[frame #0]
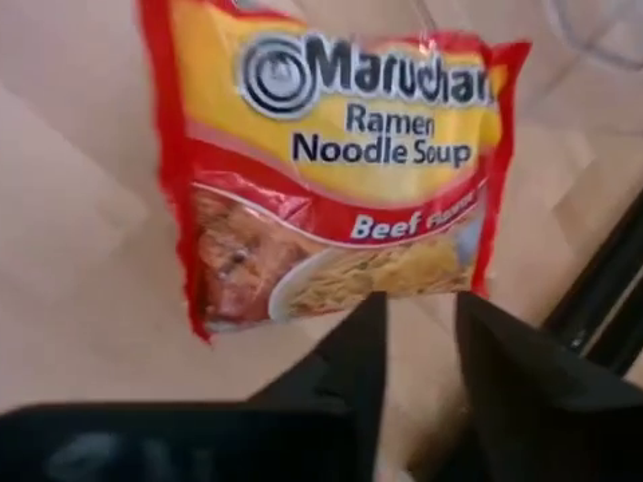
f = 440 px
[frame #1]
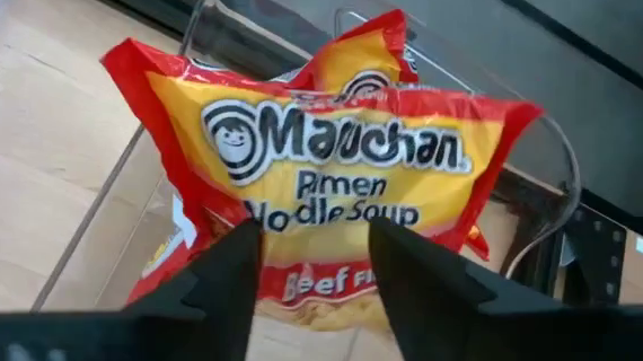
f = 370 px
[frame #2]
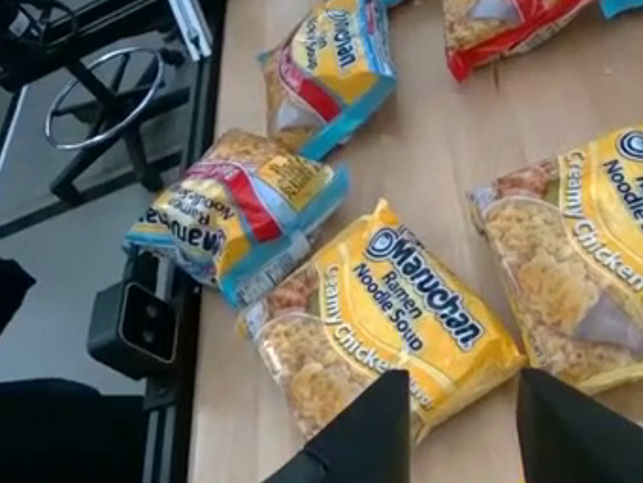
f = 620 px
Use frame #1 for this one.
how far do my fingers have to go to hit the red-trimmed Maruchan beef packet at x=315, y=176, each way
0.000 m left / 0.019 m up / 0.003 m forward.
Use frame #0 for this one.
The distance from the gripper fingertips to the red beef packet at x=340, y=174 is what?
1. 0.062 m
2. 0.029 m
1
